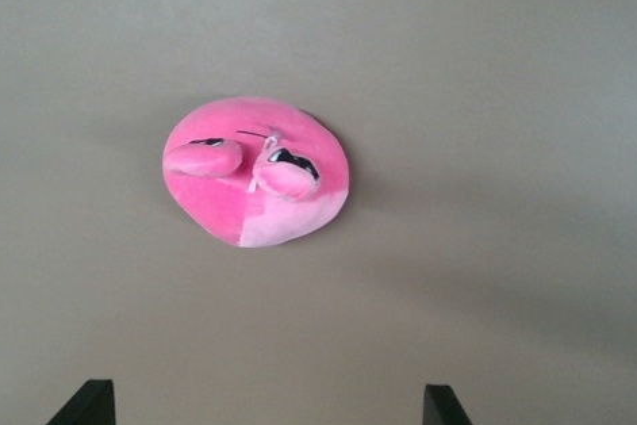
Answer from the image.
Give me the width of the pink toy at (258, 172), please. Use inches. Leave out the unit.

6.4

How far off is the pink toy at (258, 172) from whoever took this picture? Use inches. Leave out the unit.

16.3

